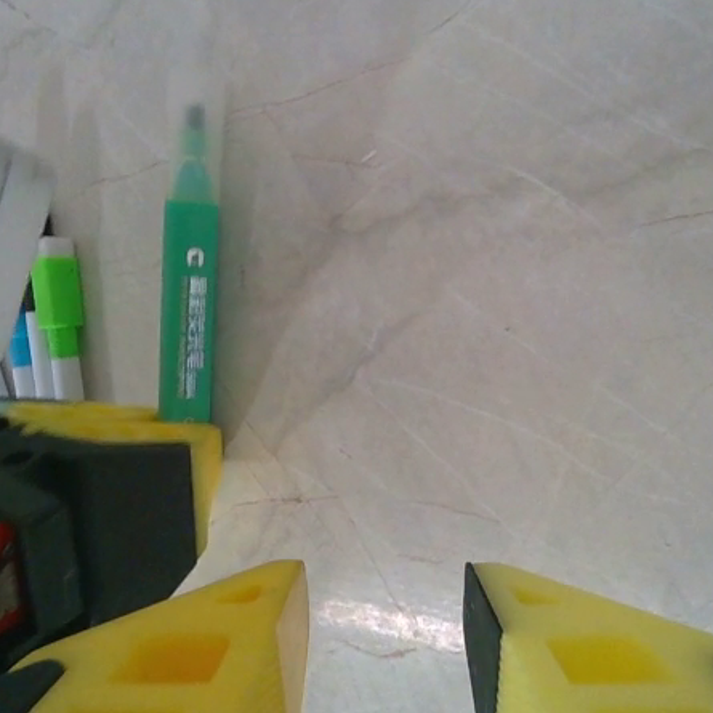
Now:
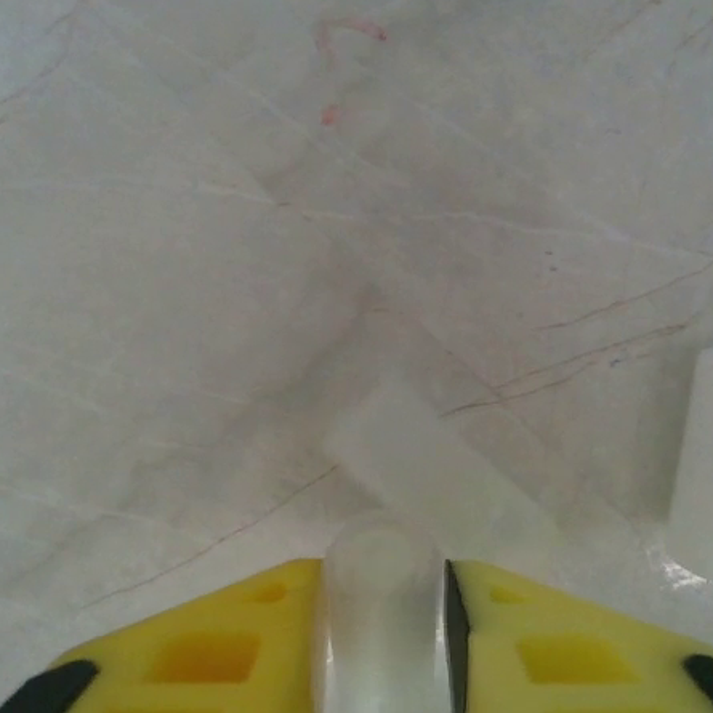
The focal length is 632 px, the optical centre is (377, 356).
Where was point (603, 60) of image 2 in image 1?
out of view
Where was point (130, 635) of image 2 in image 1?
on the gripper
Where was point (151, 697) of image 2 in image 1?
on the gripper
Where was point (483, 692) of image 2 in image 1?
on the gripper
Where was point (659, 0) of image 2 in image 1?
out of view
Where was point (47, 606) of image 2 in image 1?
[610, 218]
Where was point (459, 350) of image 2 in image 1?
out of view
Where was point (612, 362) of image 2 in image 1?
out of view
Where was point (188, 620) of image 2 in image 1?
on the gripper
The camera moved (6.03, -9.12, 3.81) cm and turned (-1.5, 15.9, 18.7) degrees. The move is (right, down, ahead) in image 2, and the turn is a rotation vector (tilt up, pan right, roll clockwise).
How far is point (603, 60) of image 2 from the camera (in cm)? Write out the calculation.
In image 1: out of view, so can't triangulate
Estimated depth ≈ 8.6 cm
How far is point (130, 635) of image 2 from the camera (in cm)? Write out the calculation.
In image 1: it moves with the camera, so can't triangulate
Estimated depth ≈ 6.8 cm
